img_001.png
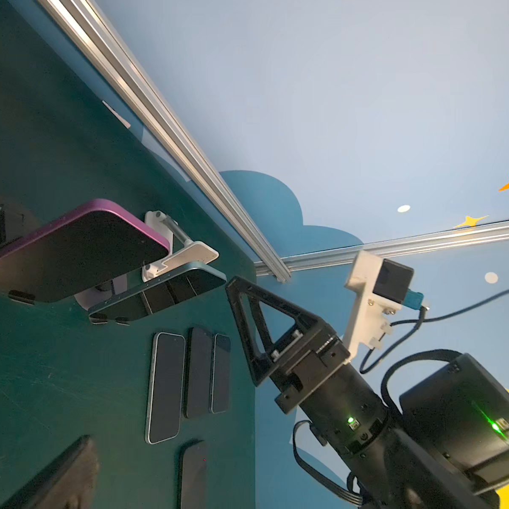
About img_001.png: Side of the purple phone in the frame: left.
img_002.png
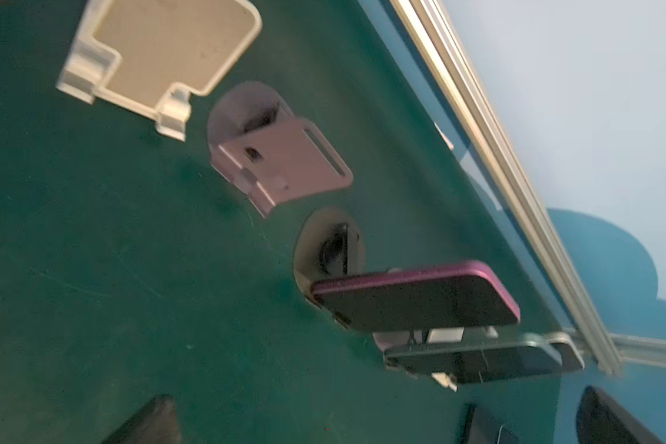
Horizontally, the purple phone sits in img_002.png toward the right.
